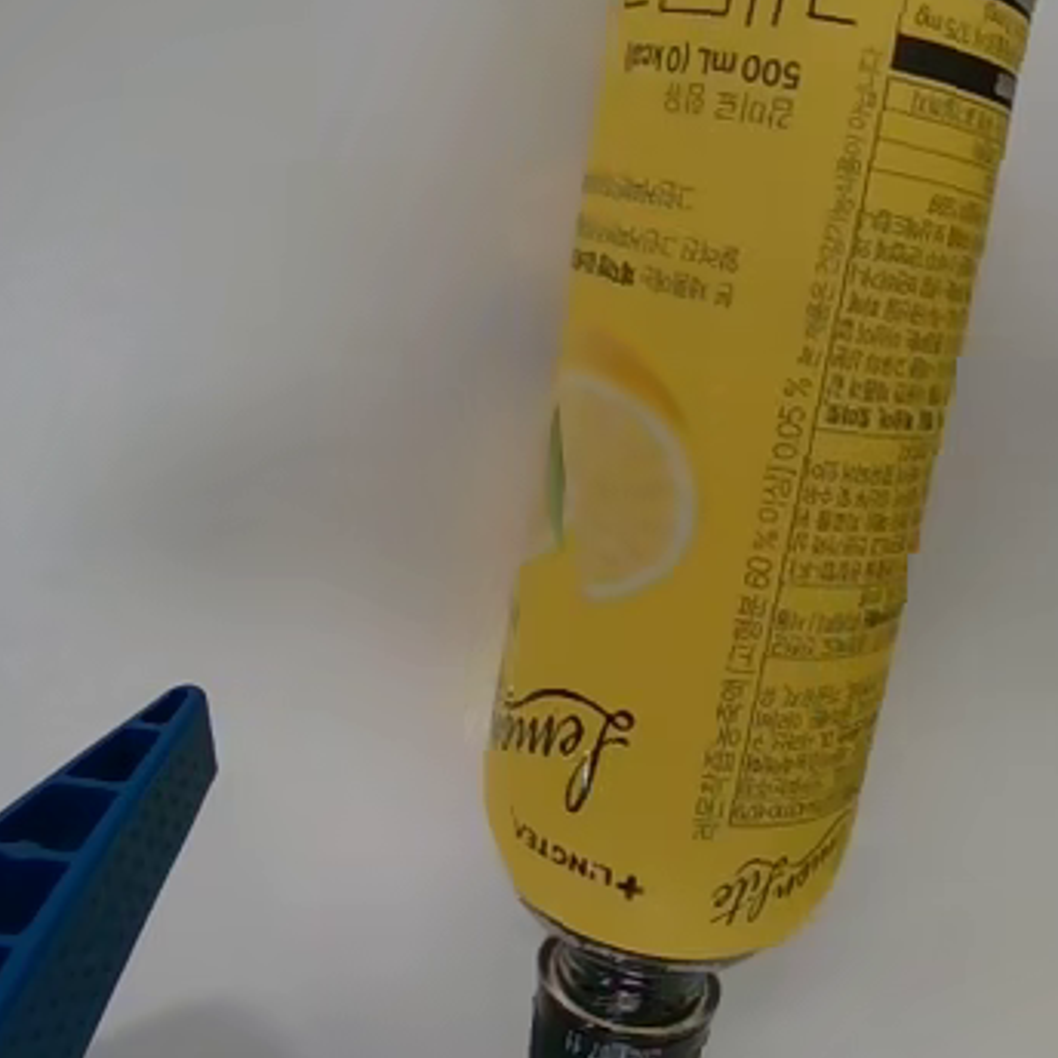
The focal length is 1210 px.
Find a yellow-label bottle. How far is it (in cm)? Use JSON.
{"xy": [798, 149], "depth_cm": 16.1}
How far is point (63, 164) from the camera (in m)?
0.189
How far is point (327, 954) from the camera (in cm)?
22.7
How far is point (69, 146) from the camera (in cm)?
18.9
